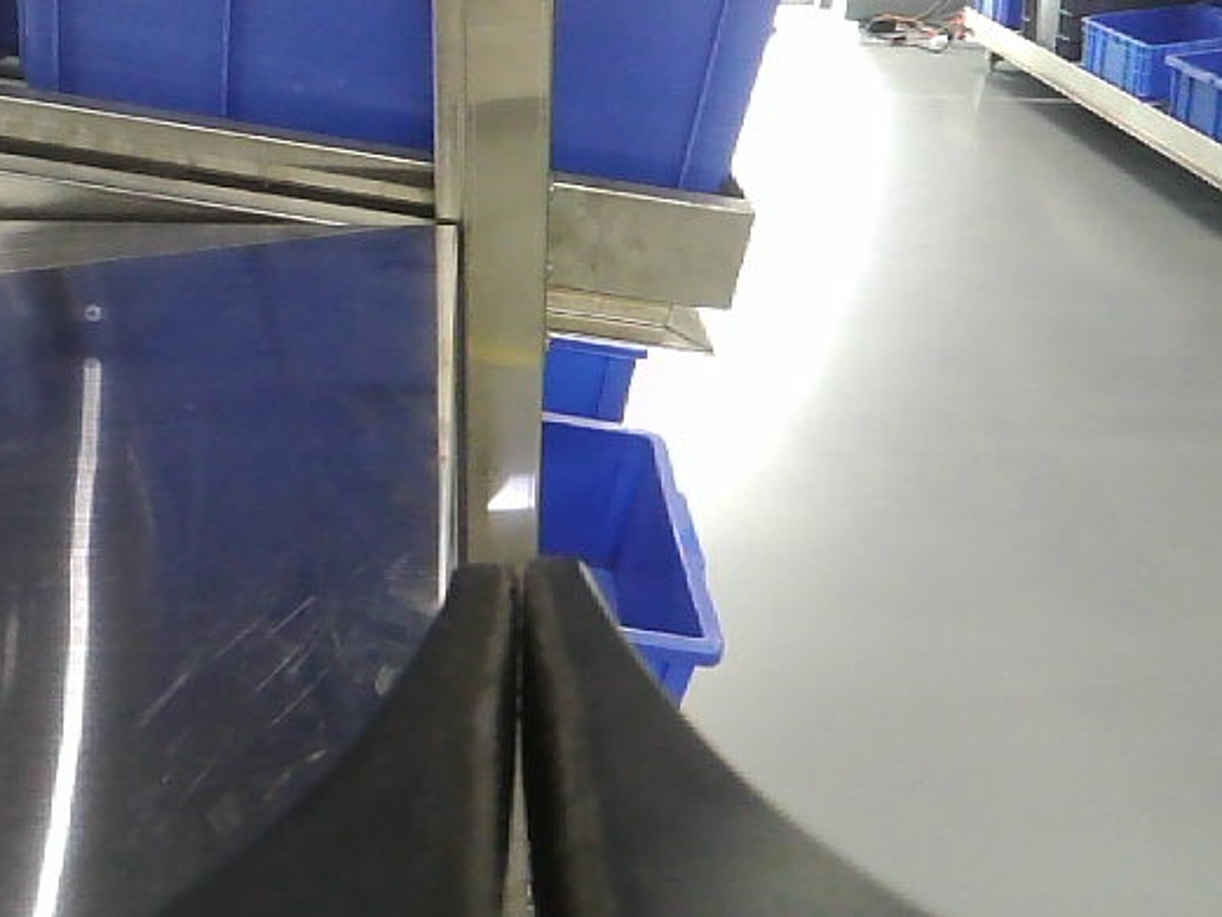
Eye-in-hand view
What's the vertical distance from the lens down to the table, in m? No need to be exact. It's 0.23 m up.
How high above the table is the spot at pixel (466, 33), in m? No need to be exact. Its height is 0.11 m.
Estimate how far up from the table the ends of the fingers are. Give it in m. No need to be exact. The drop is 0.15 m.
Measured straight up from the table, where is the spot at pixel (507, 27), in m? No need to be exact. It's 0.12 m up.
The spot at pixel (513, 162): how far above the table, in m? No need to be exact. It's 0.04 m up.
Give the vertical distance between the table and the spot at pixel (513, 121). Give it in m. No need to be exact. Its height is 0.07 m.
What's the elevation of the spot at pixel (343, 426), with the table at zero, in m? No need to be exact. It's 0.00 m up.
